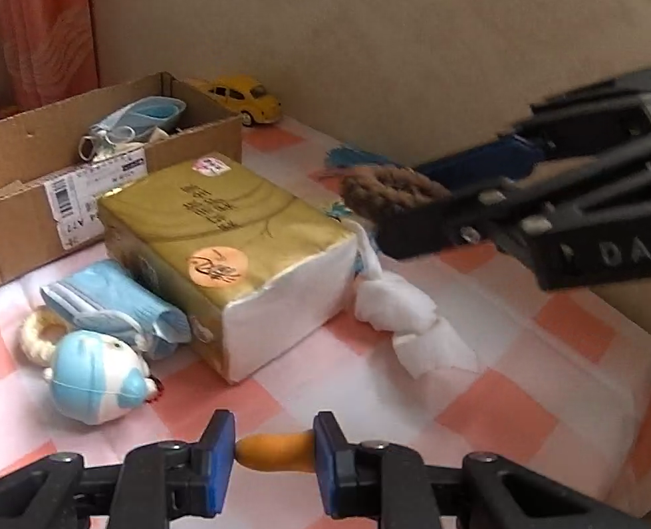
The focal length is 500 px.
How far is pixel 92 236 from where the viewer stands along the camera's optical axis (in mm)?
326

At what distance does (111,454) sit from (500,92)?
363mm

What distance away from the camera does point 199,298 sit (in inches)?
8.94

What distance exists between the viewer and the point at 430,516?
0.239 ft

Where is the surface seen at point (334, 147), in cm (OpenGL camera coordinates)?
(1.0, 11.4, -47.8)

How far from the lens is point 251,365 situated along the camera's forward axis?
25.4cm

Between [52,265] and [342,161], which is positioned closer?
[52,265]

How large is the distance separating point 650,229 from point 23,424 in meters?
0.276

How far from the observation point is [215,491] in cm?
9.8

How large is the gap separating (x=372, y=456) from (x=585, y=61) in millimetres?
322

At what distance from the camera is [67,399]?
19.8 centimetres

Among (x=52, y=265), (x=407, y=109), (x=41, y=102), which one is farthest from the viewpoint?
(x=41, y=102)

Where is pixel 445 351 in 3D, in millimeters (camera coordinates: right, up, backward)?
(66, -46, -261)

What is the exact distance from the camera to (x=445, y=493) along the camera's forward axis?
9.1cm

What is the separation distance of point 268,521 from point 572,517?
0.166m

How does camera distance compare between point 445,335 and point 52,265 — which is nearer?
point 445,335

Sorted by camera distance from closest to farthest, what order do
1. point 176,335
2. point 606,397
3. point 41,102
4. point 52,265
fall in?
point 176,335 < point 606,397 < point 52,265 < point 41,102

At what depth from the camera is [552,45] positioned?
12.24 inches

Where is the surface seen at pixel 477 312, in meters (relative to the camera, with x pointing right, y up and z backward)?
(0.101, -0.030, -0.315)

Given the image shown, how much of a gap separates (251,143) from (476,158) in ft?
1.029

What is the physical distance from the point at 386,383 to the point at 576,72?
0.256 m

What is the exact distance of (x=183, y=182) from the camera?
0.962 ft

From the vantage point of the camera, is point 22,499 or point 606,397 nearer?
point 22,499
